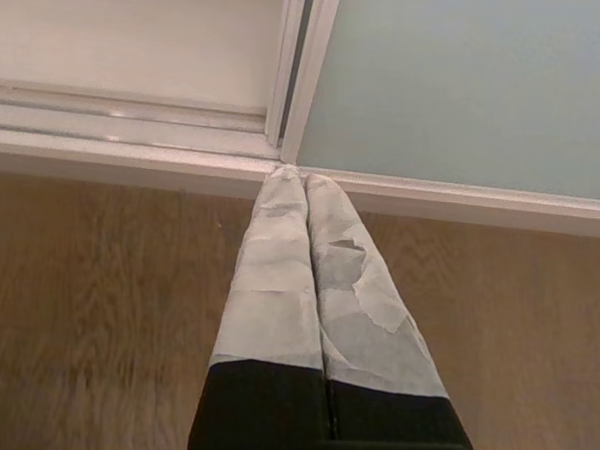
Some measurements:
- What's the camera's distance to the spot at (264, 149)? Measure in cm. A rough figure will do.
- 75 centimeters
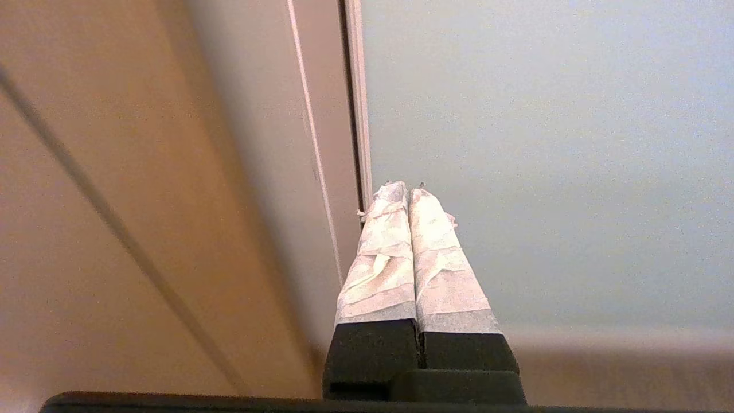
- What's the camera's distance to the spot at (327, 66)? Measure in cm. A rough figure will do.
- 44 centimeters
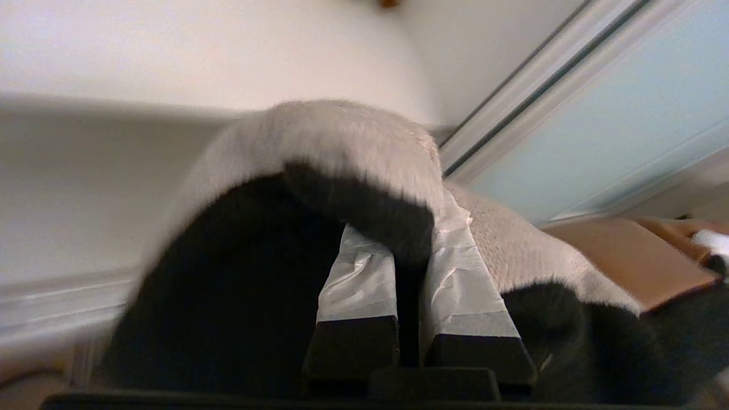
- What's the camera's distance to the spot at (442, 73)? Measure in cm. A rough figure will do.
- 69 centimeters
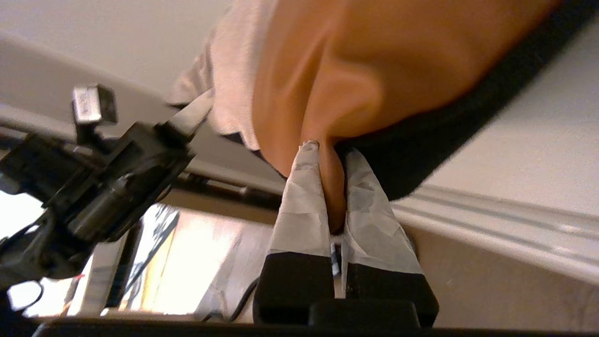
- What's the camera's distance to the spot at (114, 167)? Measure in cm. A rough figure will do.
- 30 centimeters
